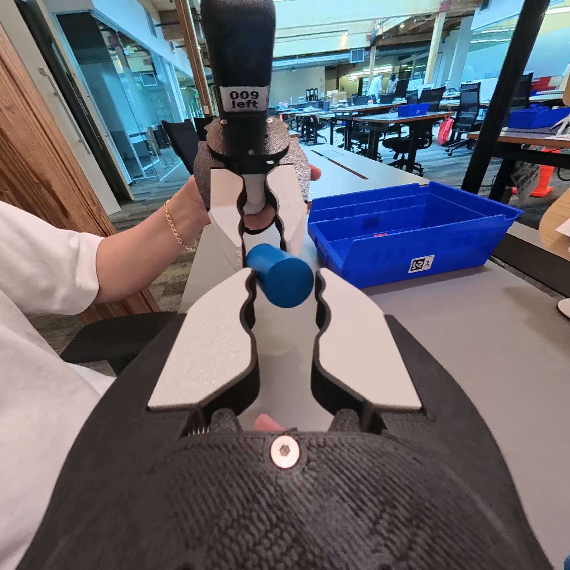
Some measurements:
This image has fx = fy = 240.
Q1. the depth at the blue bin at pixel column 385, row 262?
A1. 0.38 meters.

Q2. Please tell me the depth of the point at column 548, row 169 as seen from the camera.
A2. 2.39 meters.

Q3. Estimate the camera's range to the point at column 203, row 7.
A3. 0.13 meters.

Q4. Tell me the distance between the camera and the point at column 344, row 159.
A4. 1.25 meters.

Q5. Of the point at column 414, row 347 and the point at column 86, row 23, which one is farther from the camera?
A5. The point at column 86, row 23.

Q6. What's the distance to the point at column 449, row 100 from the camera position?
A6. 4.62 meters.

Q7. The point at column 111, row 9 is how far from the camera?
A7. 3.53 meters.

